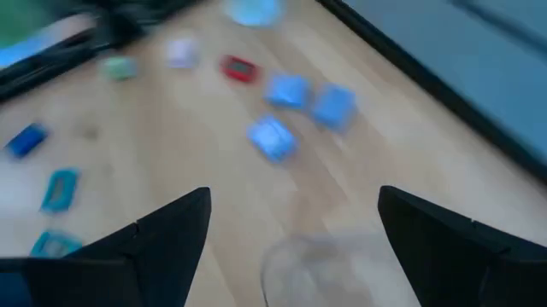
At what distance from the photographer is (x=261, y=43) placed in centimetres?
52.1

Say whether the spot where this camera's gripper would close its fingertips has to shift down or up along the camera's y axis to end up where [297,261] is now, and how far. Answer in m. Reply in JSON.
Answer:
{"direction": "down", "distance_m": 0.116}

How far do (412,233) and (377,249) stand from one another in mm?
274

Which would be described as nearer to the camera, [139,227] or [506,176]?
[139,227]

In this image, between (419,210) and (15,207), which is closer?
(419,210)

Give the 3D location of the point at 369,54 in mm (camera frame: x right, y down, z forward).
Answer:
(163, -165, 466)

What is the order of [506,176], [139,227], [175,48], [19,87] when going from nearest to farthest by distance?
[139,227], [506,176], [175,48], [19,87]

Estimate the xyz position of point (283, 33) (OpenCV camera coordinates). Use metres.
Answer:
(0.020, -0.224, 0.523)

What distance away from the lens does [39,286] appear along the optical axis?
3.7 centimetres

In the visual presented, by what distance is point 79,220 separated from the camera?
41.2cm

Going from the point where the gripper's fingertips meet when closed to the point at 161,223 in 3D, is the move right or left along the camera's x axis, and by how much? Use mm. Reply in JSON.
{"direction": "left", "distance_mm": 40}

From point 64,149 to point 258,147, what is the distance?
1.141ft

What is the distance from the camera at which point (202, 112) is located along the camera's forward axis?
468 mm

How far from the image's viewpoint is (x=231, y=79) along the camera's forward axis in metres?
0.492

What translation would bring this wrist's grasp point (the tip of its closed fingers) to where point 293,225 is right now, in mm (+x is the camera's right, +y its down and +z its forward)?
(17, 77, 250)

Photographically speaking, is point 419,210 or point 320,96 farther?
point 320,96

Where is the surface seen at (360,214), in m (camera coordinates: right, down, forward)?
(0.111, 0.080, 0.352)

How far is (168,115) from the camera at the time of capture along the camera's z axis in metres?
0.477

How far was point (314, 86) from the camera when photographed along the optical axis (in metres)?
0.455

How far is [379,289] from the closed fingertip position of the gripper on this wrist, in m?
0.268

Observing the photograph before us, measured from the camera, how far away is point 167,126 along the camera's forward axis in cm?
46.7

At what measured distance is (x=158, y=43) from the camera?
0.571 metres

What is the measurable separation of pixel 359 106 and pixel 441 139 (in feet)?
0.398

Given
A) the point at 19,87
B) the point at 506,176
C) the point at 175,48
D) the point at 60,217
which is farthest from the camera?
the point at 19,87

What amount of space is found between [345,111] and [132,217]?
343 mm

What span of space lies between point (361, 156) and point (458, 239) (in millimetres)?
329

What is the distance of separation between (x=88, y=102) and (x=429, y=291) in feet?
2.003
